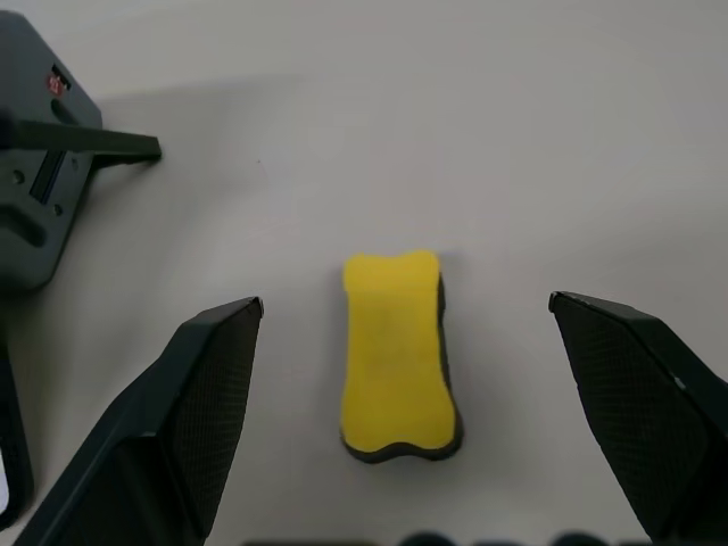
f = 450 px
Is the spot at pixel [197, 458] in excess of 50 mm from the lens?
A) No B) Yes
B
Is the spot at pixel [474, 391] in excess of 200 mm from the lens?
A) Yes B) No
B
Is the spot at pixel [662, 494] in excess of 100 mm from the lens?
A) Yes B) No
B
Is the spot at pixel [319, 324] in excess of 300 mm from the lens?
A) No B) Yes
A
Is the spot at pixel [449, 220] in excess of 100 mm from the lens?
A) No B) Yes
B
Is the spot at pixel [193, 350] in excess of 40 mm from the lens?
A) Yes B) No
A
